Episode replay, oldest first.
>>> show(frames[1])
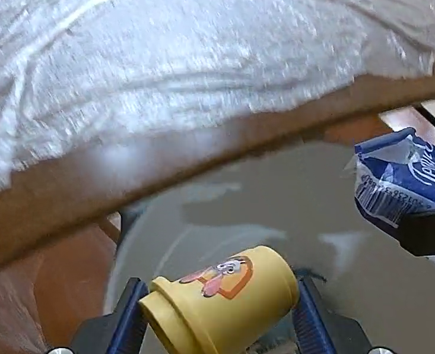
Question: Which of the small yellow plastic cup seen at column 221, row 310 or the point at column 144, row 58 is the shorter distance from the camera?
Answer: The small yellow plastic cup seen at column 221, row 310.

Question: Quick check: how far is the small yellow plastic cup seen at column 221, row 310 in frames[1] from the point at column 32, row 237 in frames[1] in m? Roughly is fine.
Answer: ~0.09 metres.

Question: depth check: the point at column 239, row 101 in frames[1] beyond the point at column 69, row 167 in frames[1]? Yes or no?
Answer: Yes.

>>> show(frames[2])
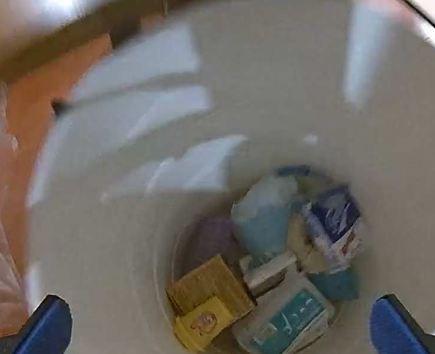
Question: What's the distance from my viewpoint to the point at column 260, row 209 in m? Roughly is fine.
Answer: ~0.32 metres.

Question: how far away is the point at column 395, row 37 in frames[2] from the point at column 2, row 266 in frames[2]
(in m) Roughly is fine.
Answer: ~0.55 metres.

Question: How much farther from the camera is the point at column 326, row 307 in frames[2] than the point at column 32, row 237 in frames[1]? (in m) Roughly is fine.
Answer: 0.16 metres.

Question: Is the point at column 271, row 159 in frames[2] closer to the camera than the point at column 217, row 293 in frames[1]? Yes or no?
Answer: No.

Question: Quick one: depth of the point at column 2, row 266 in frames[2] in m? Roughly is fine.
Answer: ~0.47 metres.

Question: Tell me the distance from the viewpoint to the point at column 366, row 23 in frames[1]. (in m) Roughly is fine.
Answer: ~0.24 metres.

